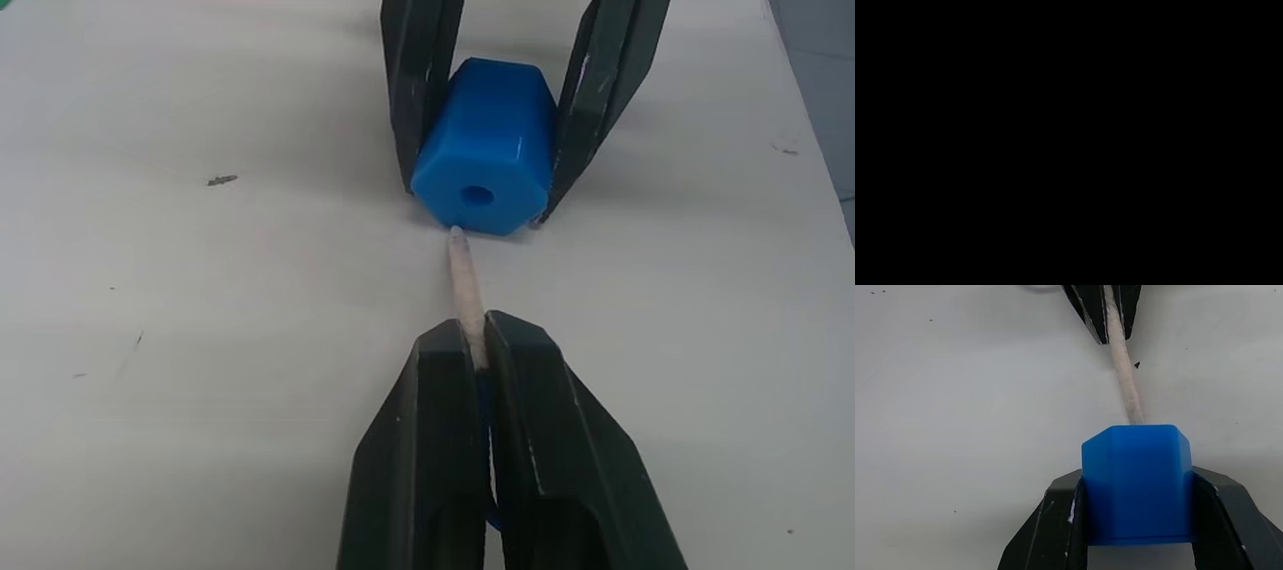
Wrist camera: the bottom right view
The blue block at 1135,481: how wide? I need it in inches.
Around 1.1 inches across.

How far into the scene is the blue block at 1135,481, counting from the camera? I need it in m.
About 0.077 metres from the camera.

